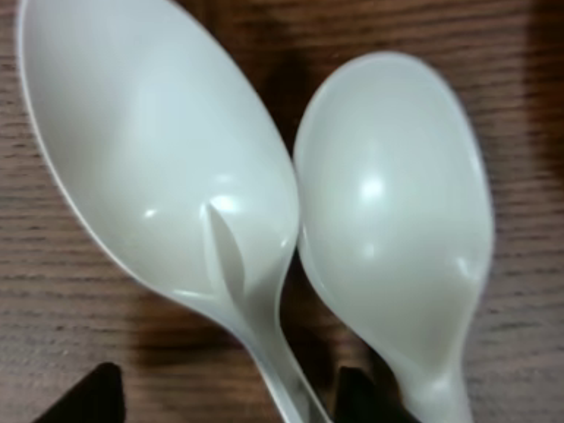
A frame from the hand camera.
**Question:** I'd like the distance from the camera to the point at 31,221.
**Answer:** 3 inches.

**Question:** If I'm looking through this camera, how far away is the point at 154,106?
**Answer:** 3 inches.

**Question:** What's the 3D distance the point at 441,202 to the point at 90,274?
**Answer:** 3 inches.

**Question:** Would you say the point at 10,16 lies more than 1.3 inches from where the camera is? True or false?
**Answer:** True.

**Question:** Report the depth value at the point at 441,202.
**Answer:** 3 inches.

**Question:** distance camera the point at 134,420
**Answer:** 4 inches.

